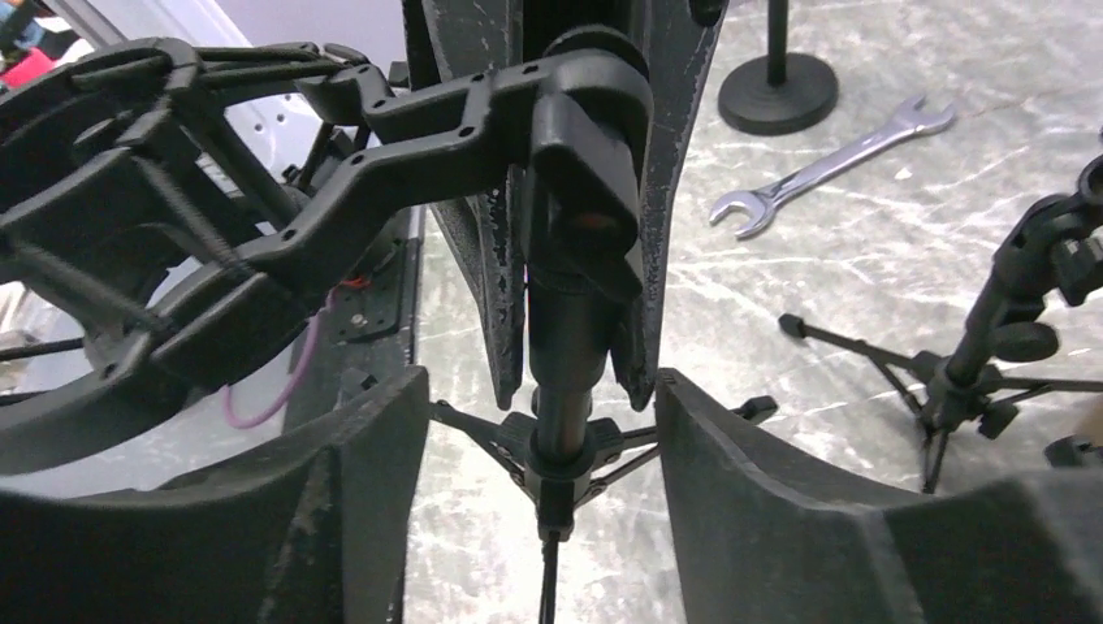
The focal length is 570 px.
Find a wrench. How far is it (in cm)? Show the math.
Pixel: (833, 163)
Edge pixels: (746, 211), (951, 105)
Size in pixels = sqrt((951 - 746)^2 + (211 - 105)^2) = 231 px
Actual size: about 20.2 cm
Distance = focal length * actual size / size in pixels = 570 * 20.2 / 231 = 49.8 cm
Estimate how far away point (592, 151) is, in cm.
8.8
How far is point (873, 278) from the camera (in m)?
0.414
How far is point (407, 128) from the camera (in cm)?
11.0
